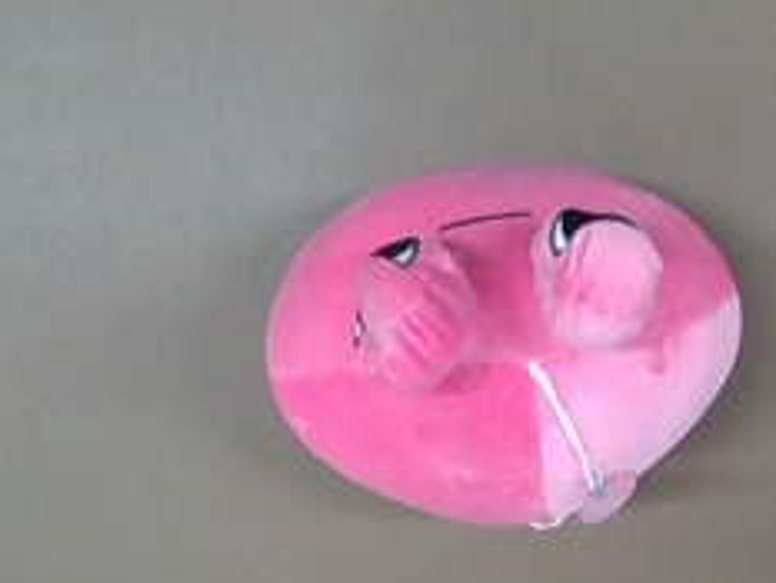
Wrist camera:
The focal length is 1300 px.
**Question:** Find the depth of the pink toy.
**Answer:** roughly 45.6 cm

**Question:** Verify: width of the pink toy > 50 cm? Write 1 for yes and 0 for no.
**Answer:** 0

